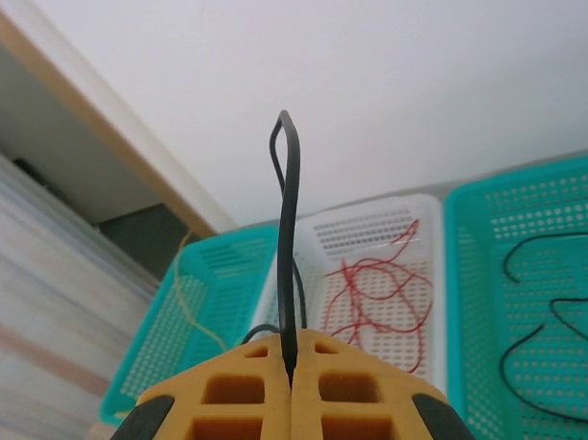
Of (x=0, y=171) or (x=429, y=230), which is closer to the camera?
(x=429, y=230)

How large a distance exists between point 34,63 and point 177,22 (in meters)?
0.293

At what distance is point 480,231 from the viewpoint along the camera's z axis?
0.531 meters

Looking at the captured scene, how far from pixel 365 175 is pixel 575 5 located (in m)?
0.334

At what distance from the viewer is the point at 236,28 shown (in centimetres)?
49.8

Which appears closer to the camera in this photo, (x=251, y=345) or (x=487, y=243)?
(x=251, y=345)

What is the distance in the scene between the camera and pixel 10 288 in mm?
725

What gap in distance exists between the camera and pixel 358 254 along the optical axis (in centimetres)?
64.9

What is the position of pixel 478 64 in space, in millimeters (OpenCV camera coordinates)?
(224, -189, 455)

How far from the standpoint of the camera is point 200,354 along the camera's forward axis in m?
0.709

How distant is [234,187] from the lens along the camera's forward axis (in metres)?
0.751

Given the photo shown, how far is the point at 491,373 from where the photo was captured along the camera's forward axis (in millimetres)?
421

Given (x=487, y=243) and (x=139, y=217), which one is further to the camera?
(x=139, y=217)

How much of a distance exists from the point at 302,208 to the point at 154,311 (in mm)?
341

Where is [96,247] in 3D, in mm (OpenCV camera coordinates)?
(-455, 63, 866)

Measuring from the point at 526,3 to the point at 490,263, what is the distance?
1.053 ft

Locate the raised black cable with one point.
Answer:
(289, 216)

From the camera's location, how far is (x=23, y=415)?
2.326ft
